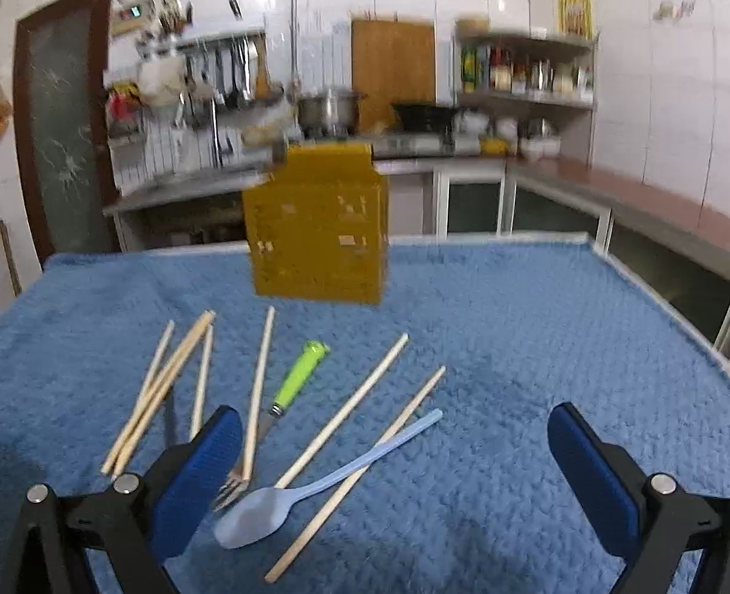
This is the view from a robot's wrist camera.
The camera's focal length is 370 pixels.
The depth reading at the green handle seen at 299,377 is 0.30 m.
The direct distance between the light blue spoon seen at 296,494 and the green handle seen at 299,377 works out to 0.11 m.
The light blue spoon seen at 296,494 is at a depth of 0.20 m.
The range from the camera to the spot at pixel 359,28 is 1.39 m.
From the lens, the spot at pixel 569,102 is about 1.32 m away.
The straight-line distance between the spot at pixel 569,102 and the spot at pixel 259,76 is 1.39 m.
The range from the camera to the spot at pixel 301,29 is 1.35 m.
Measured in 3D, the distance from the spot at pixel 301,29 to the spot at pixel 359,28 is 0.27 m.
